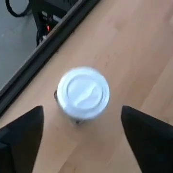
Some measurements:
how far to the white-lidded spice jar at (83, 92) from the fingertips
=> Roughly 0.025 m.
